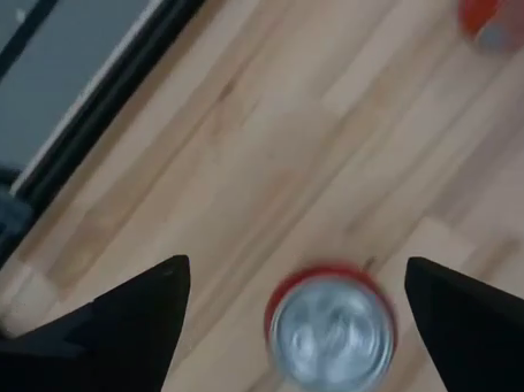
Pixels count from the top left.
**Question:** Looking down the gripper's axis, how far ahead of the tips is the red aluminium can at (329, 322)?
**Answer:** 1.6 inches forward.

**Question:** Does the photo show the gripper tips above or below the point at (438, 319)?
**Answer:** In the photo, the gripper tips are above the point at (438, 319).

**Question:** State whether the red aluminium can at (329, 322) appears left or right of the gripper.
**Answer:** Right, that's it.

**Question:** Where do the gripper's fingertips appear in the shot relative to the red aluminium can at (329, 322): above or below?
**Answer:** The gripper's fingertips appear above the red aluminium can at (329, 322) in the shot.

